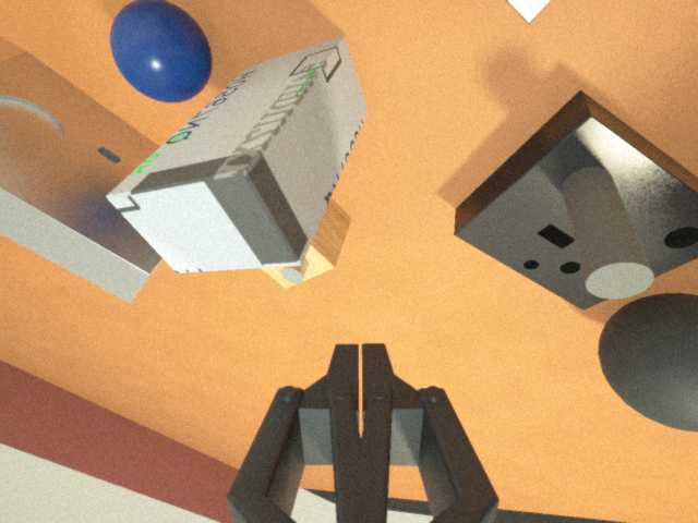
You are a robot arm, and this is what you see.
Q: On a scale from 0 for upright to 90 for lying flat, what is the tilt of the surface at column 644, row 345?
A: About 13°
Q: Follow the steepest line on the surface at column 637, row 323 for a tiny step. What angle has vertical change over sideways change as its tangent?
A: About 83°
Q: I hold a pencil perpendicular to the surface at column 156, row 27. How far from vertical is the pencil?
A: About 57°
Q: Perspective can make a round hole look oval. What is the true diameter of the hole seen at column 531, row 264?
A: About 0.8 centimetres
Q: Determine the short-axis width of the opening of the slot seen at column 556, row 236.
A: About 0.8 centimetres
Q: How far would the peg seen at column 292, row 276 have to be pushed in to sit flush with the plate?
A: About 1.1 centimetres
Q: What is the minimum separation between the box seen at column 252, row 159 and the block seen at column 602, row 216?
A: About 7.0 centimetres
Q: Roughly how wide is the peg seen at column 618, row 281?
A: About 1.9 centimetres
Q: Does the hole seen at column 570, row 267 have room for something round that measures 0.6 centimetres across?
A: Yes
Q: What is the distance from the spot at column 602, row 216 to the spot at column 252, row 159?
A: About 12.1 centimetres
